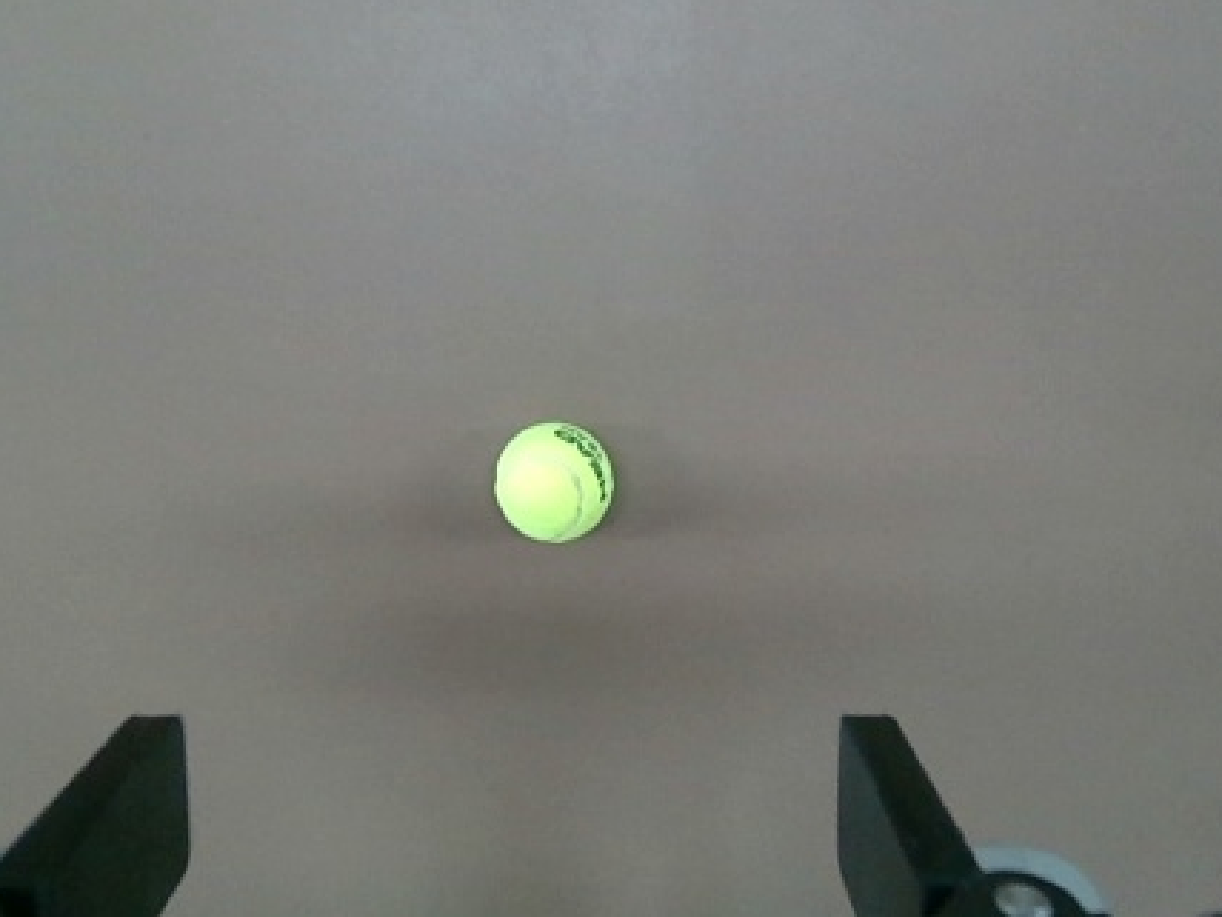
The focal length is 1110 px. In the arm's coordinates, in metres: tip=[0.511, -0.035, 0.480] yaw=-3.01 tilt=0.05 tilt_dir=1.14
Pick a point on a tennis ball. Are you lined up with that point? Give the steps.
Tennis ball: pixel (552, 478)
Where the gripper would land: (589, 315)
Error right in the picture ≈ -0.020 m
Error up in the picture ≈ -0.082 m
Picture right, in the arm's axes = (cos(yaw), sin(yaw)) = (cos(-3.01), sin(-3.01)) = (-0.991, -0.131)
Picture up, in the arm's axes = (-sin(yaw), cos(yaw)) = (0.131, -0.991)
Move = error right × picture right + error up × picture up = -0.020 × (-0.991, -0.131) + (-0.082) × (0.131, -0.991) = (0.009, 0.084) m
Target = tip + move = (0.511, -0.035) + (0.009, 0.084) = (0.520, 0.049) m
Distance to move = √(0.009² + 0.084²) = 0.084 m
Lined up (within 0.02 m)? 0.084 ≥ 0.02, so no
